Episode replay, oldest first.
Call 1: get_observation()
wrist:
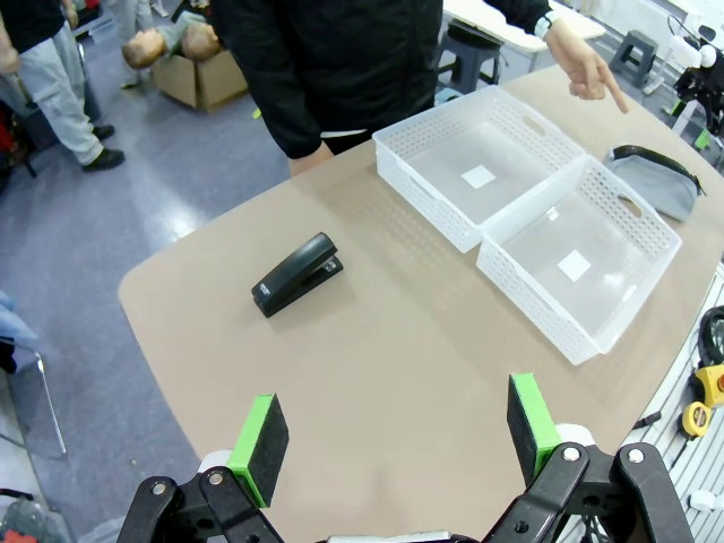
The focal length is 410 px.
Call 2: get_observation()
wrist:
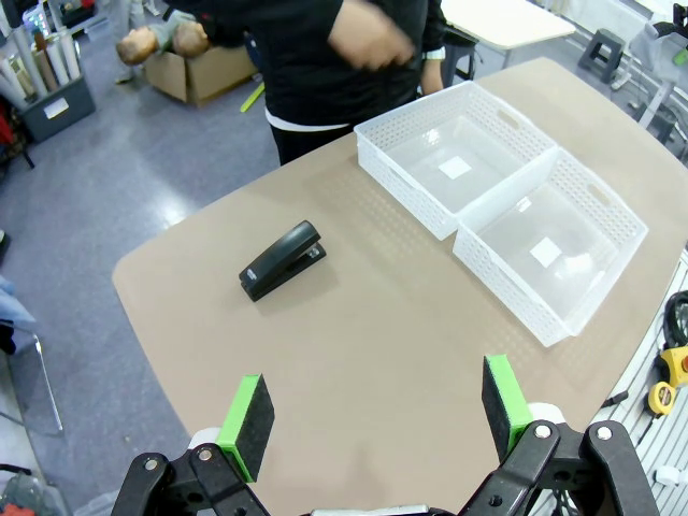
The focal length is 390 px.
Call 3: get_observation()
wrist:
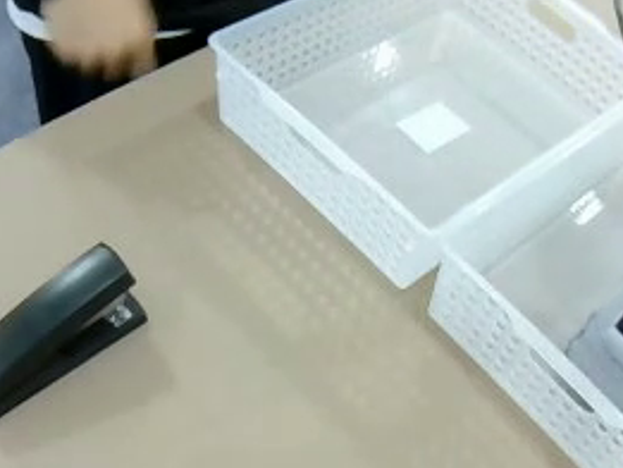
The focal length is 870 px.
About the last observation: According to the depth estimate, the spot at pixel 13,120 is 183 centimeters from the camera.
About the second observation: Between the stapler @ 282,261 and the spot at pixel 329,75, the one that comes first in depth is the stapler @ 282,261.
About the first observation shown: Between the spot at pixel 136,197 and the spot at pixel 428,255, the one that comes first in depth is the spot at pixel 428,255.
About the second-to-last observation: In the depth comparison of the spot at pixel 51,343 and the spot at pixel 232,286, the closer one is the spot at pixel 232,286.
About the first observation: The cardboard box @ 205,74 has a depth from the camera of 189 centimeters.
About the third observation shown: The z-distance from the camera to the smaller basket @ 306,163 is 57 centimeters.
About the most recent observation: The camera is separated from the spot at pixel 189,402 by 49 centimeters.
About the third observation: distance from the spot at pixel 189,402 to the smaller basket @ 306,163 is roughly 18 centimeters
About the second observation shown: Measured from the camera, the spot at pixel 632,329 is 49 centimeters away.
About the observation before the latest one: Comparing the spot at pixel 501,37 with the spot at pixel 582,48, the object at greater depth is the spot at pixel 582,48.
